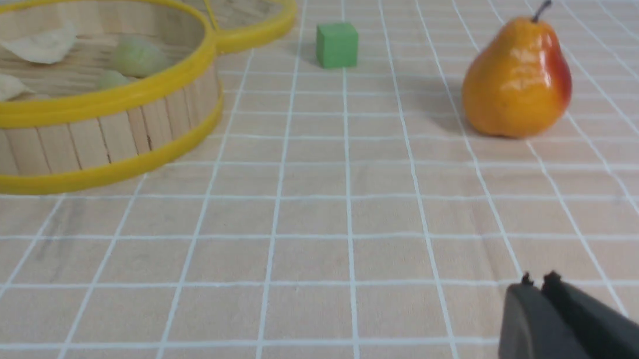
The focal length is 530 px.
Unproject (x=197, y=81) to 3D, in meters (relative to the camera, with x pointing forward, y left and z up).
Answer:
(0.393, 0.089, 0.072)

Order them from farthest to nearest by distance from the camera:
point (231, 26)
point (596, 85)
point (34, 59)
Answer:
point (231, 26) → point (596, 85) → point (34, 59)

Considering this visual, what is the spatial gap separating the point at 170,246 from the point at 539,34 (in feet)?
0.962

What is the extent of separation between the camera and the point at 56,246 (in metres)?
0.320

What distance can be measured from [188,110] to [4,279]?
163 millimetres

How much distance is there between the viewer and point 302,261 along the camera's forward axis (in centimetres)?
30.8

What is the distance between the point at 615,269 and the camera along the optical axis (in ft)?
0.985

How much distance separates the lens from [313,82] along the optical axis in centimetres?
50.2

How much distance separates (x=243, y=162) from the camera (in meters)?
0.393

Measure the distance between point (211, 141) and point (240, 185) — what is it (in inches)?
2.58

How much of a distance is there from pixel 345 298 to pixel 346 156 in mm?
140

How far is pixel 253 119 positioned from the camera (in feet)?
1.460

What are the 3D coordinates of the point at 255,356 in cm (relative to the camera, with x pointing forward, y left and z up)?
(25.5, 3.1, -8.6)

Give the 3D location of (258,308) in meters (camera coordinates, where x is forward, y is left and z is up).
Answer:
(0.280, 0.033, -0.069)

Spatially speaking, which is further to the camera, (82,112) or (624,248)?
(82,112)

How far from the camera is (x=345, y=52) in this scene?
20.62 inches

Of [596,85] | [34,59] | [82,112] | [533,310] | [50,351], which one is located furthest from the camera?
[596,85]

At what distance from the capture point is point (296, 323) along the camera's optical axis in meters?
0.271

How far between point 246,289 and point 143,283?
58mm

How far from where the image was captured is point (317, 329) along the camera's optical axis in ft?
0.880

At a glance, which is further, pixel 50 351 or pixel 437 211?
pixel 437 211

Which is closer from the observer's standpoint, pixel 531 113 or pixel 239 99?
pixel 531 113

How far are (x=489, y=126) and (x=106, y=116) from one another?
277 mm
